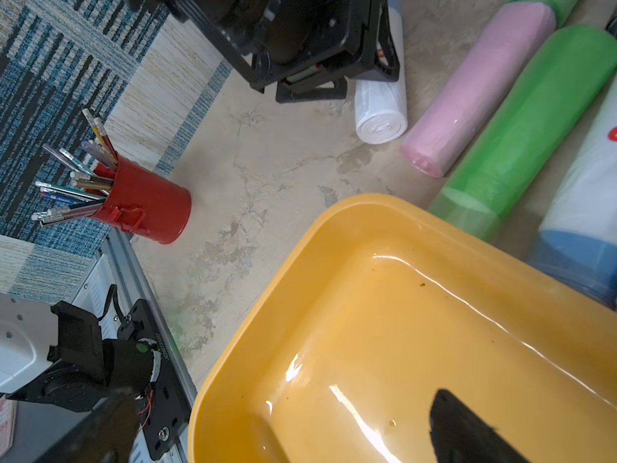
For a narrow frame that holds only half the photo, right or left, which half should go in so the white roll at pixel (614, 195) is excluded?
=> left
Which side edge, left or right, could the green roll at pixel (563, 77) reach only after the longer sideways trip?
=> left
